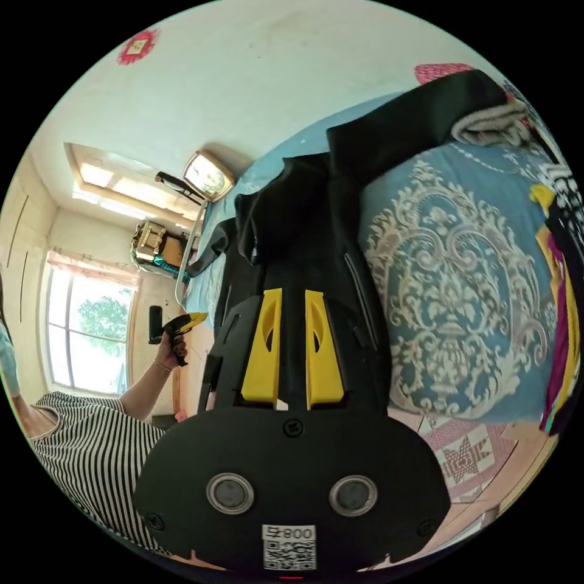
### Give the depth of the point at (434, 208) relative to the camera.
8.0 inches

### Tell me the distance from the viewpoint to the point at (428, 288).
7.9 inches

### Distance of the point at (178, 238) from camera < 40 inches? (Y/N)
N

### From the camera, how far is the point at (174, 221)?
62.4 inches

### Is the point at (326, 433) set back farther from the camera than the point at (336, 368)? (Y/N)
N

### Work out how far the point at (229, 255) is from the camera's viewpoint.
23.1 inches

### If you stretched a string from the point at (178, 238) straight to the point at (229, 255), how long would it be?
80.5 inches

